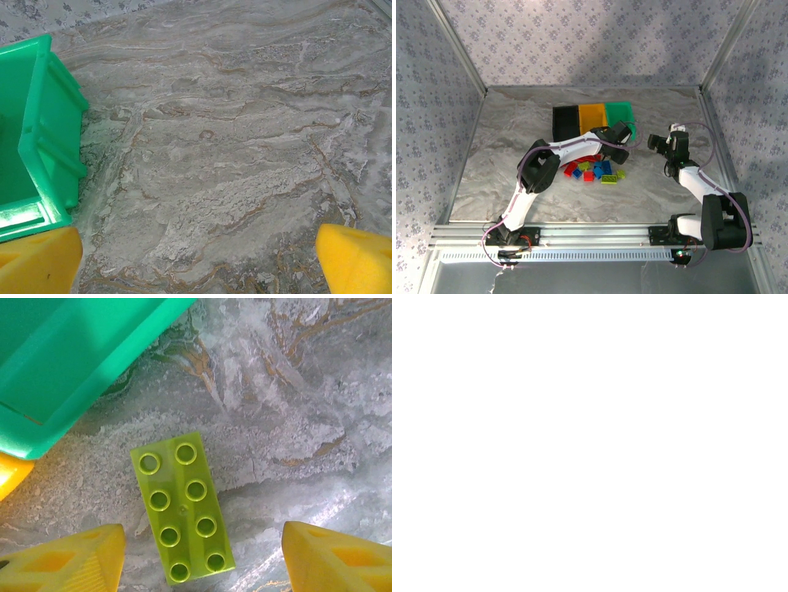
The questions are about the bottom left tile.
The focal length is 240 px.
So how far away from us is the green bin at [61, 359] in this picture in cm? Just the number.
8.1

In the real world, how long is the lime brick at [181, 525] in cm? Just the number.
6.4

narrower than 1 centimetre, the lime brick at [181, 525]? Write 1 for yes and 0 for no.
0

